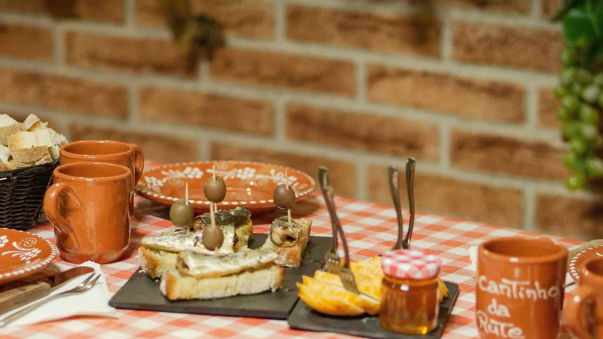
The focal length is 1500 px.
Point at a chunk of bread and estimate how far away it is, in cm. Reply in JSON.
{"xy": [222, 284], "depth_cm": 139.4}
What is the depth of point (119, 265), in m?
1.515
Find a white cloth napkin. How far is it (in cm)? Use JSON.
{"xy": [43, 312], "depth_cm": 136.2}
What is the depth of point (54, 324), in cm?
135.1
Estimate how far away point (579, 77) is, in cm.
205.3
